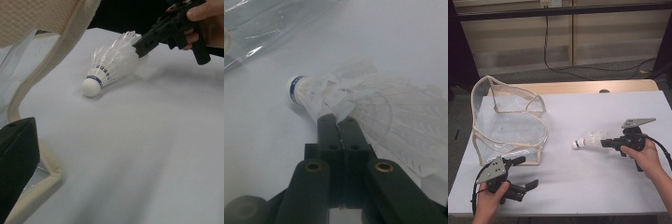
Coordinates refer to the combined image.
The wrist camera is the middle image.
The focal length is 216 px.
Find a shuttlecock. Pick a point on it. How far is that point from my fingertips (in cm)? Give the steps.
Where the fingertips would meet: pixel (332, 131), depth ≈ 11.2 cm
Shuttlecock: pixel (364, 105), depth ≈ 13.4 cm
Ahead = object depth - fingertip depth = 13.4 - 11.2 = 2.2 cm
Right of the fingertips ≈ 2.1 cm
Down from the fingertips ≈ -1.5 cm
Distance = √(ahead² + right² + down²) = √(2.2² + 2.1² + (-1.5)²) = 3.4 cm
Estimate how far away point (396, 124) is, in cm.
13.0
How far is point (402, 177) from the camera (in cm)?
6.5
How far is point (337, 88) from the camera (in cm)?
14.9
